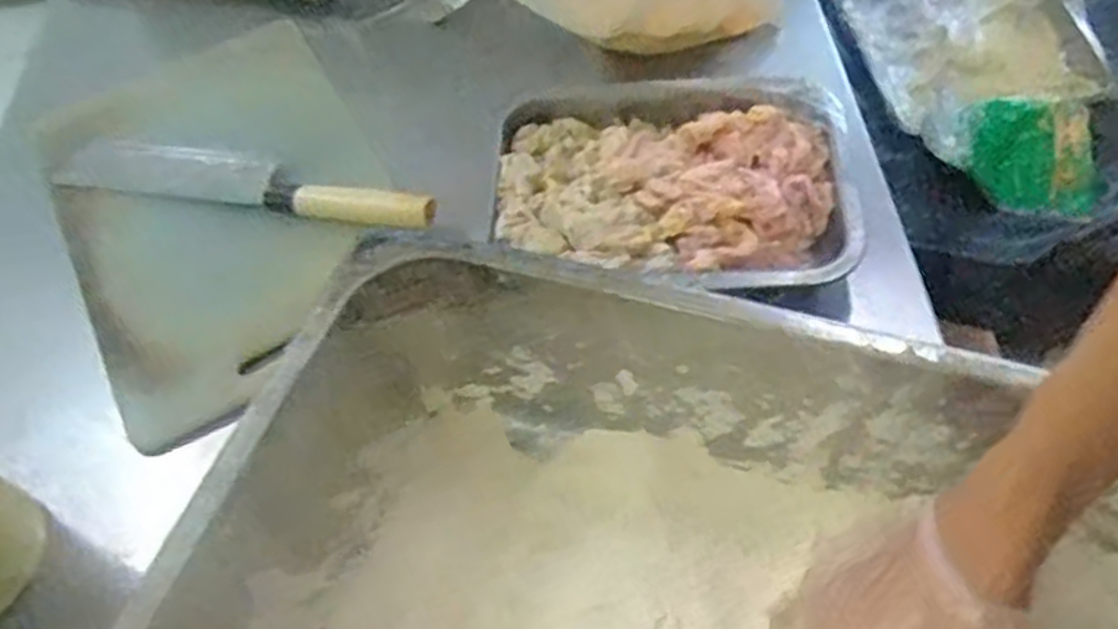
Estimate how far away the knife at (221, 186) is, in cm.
70.9
